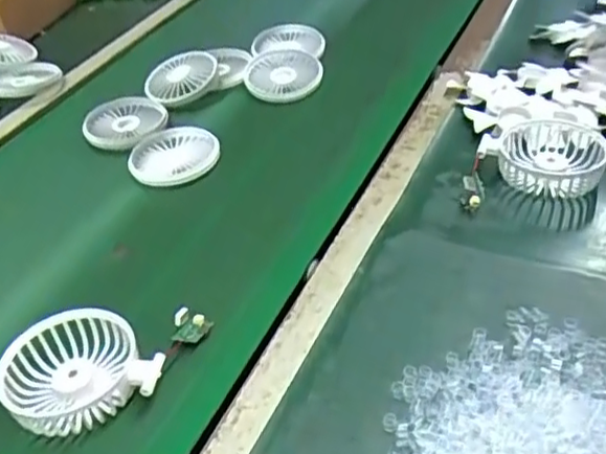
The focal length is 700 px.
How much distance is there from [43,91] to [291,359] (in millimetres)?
504

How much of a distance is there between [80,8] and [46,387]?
2.484 feet

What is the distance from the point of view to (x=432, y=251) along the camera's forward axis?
0.529 metres

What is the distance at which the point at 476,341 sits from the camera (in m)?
0.463

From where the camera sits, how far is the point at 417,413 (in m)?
0.421

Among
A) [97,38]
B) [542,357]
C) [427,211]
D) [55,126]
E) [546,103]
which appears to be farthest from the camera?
[97,38]

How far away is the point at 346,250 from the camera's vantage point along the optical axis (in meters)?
0.563

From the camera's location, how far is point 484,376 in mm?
433

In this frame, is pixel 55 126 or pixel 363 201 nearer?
pixel 363 201

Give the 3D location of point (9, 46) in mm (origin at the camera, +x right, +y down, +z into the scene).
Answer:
(-365, -225, 878)

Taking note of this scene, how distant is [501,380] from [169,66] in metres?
0.531

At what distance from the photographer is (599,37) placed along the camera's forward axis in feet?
2.453

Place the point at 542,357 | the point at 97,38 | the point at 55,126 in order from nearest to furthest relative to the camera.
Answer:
1. the point at 542,357
2. the point at 55,126
3. the point at 97,38

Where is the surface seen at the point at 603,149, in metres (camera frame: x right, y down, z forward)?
(0.245, -0.064, 0.563)

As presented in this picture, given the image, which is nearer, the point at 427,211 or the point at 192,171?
the point at 427,211

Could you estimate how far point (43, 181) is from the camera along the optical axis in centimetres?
68.4

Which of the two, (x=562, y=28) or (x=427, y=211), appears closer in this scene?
(x=427, y=211)

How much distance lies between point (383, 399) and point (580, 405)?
0.379 feet

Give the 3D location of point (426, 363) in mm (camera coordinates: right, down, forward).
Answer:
(81, 90, 457)

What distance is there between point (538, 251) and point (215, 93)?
1.377ft

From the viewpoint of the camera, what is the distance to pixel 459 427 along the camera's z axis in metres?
0.399

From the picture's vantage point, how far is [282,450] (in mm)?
410

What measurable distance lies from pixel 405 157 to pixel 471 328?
0.222 m
